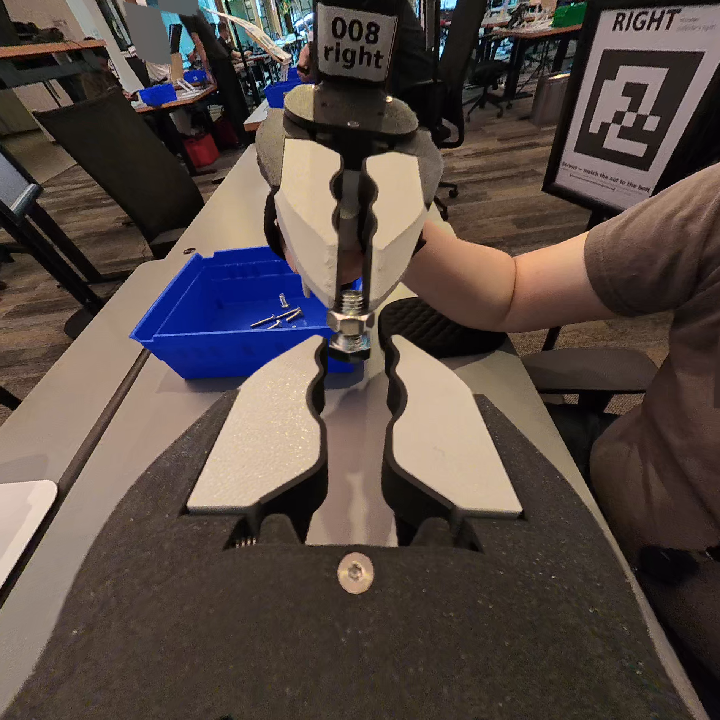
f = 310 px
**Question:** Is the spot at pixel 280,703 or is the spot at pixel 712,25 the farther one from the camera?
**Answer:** The spot at pixel 712,25

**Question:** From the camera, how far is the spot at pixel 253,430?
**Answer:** ~8.0cm

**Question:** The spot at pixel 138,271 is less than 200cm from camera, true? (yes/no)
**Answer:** Yes

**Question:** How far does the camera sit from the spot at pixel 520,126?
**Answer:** ~338.4cm

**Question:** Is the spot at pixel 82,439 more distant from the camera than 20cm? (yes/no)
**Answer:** Yes

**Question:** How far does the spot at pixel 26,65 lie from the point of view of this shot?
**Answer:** ~166.6cm

